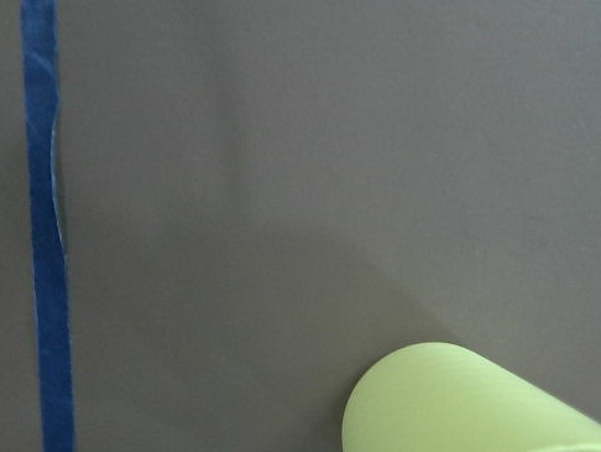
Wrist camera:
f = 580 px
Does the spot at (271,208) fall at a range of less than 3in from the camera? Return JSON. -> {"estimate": false}
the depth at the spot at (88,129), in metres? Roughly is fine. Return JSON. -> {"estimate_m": 0.17}
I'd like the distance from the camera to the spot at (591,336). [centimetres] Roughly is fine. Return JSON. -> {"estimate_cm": 20}
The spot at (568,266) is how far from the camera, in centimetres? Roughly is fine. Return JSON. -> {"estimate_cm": 19}
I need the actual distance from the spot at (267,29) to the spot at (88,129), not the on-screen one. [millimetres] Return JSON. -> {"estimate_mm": 61}
